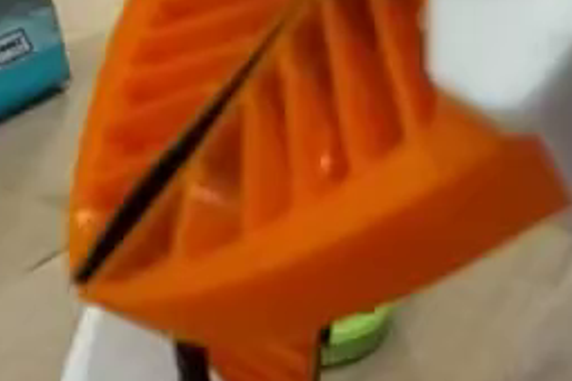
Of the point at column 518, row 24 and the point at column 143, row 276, the point at column 518, row 24 is higher.
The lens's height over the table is 29.0 cm.
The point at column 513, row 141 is 24.9 cm above the table.
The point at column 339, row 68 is 24.6 cm above the table.
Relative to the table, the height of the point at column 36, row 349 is 0.0 cm.
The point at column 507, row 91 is 25.6 cm above the table.
